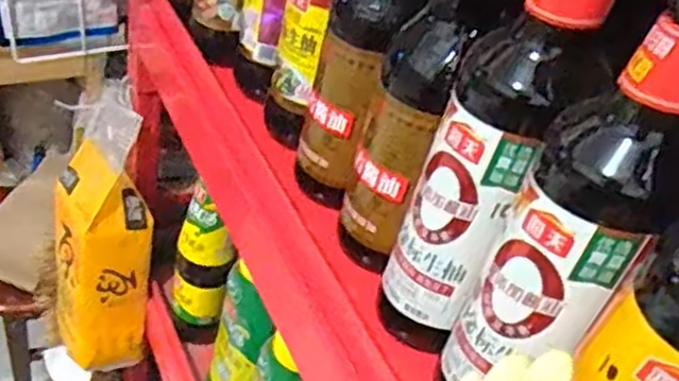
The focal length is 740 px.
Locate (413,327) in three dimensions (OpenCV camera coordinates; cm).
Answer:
(4.4, 8.5, 46.8)

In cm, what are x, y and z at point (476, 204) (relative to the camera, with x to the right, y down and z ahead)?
(6.3, 0.9, 38.8)

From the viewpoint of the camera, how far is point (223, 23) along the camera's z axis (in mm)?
646

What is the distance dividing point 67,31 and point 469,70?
1.732 feet

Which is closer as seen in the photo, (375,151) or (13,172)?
(375,151)

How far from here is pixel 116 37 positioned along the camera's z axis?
0.822 m

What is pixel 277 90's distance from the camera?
22.57 inches

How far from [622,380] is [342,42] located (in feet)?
0.890

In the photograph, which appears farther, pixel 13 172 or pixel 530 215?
pixel 13 172

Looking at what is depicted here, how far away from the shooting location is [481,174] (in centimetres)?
37.9

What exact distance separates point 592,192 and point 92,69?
1.656m

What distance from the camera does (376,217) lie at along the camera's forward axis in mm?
483

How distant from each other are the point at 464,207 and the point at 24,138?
1950 mm

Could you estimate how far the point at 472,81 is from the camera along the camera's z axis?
0.381 metres

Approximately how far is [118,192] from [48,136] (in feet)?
4.605

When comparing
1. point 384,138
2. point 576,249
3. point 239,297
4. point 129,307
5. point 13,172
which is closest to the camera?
point 576,249

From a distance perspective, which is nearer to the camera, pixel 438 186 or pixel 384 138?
pixel 438 186

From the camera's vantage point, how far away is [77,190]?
0.843 meters

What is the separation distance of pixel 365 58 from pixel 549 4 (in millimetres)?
147

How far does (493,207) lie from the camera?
0.385 m

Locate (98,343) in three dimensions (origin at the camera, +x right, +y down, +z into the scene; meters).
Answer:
(-0.308, 0.195, 0.898)

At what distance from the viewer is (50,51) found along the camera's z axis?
2.561 ft

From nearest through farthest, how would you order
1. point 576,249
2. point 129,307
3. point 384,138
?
point 576,249, point 384,138, point 129,307
